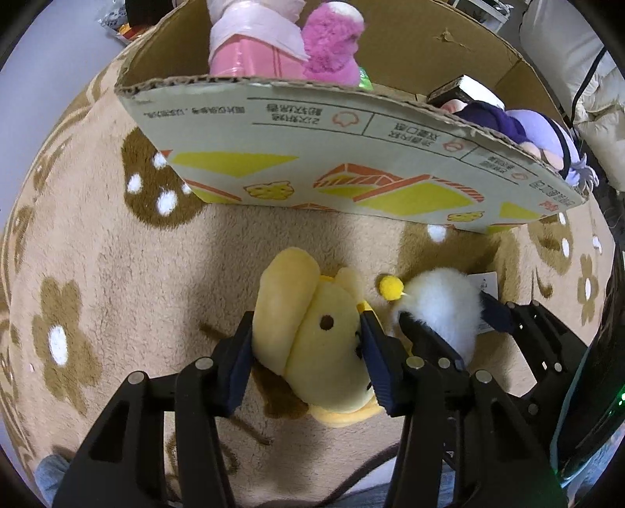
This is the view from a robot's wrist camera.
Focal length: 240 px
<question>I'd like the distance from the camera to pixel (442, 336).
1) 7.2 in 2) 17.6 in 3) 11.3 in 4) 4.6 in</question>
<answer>4</answer>
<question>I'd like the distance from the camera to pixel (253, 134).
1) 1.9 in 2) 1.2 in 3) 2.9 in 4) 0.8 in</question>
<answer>3</answer>
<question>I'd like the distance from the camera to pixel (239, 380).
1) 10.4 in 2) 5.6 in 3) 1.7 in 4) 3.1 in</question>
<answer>4</answer>
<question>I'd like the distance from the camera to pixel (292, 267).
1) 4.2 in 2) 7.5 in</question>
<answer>1</answer>
